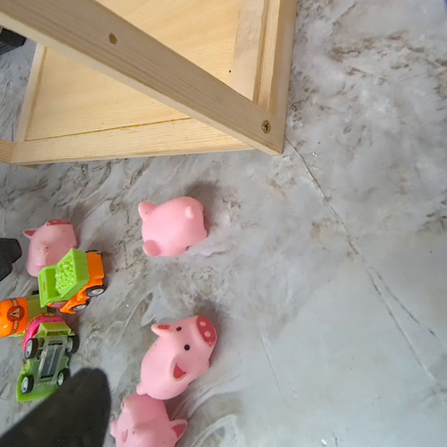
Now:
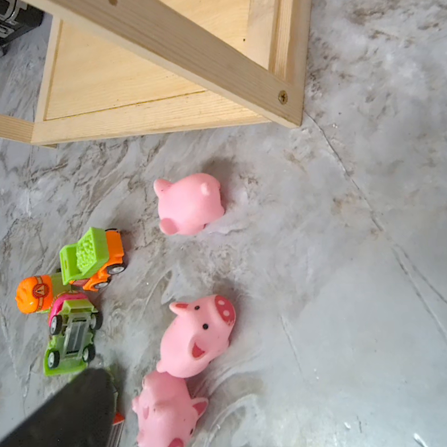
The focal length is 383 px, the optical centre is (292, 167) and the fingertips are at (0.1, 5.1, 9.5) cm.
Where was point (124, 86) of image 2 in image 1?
[110, 110]
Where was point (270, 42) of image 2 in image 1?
[254, 75]
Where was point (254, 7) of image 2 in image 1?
[240, 42]
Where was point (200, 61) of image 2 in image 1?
[189, 93]
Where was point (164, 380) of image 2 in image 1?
[144, 402]
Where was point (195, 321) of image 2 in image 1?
[177, 342]
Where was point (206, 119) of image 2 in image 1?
[191, 145]
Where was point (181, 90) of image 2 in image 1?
[167, 116]
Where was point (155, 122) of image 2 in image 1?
[141, 146]
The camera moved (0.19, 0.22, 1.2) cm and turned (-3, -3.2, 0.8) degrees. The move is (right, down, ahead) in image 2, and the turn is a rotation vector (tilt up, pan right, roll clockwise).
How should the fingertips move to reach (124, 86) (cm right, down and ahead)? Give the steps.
Same point in image 1: (110, 110)
Lens distortion: small
Corrected for the turn = (110, 110) rotated by (3, 3.2, -0.8) degrees = (133, 93)
Disparity in x = 133 − 124 = 9 px, too small to triangulate
Depth ≈ 29.0 cm
Right of the camera ≈ -12.7 cm
Down from the camera ≈ -5.8 cm
From the fingertips = (right, down, depth) − fingertips = (-12.7, -5.8, 29.0) − (0.1, 5.1, 9.5) = (-12.8, -10.9, 19.5) cm
Between the fingers? no
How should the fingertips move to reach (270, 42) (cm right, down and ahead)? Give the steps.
Same point in image 1: (254, 75)
Lens distortion: small, but non-square pixels can throw off triangulation
Depth ≈ 20.7 cm
Right of the camera ≈ -1.2 cm
Down from the camera ≈ -6.3 cm
From the fingertips = (right, down, depth) − fingertips = (-1.2, -6.3, 20.7) − (0.1, 5.1, 9.5) = (-1.3, -11.4, 11.2) cm
Between the fingers? no
